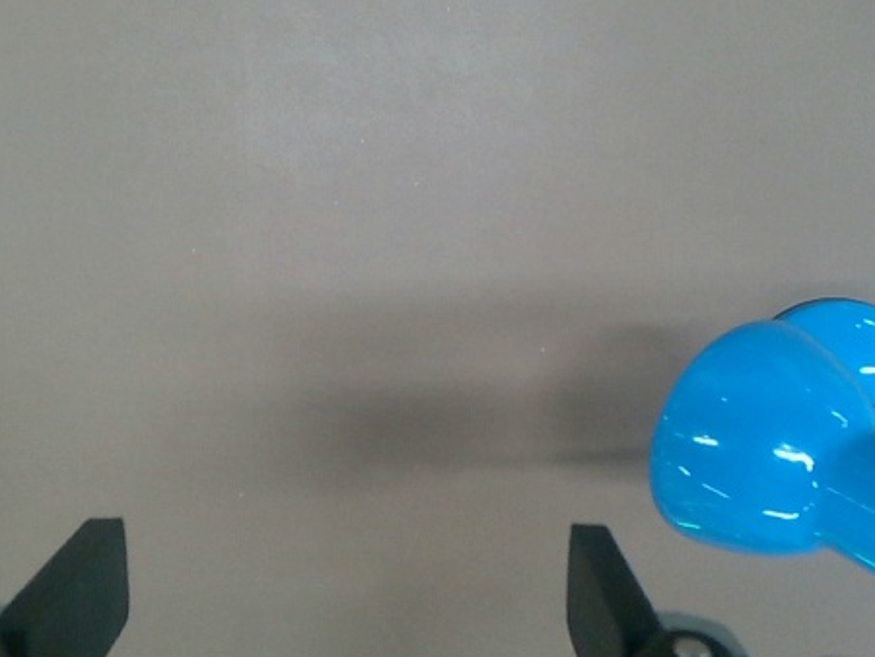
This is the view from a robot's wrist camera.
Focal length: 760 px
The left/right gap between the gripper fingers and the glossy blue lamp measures 7 inches to the right.
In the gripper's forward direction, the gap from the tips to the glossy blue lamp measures 5 inches.
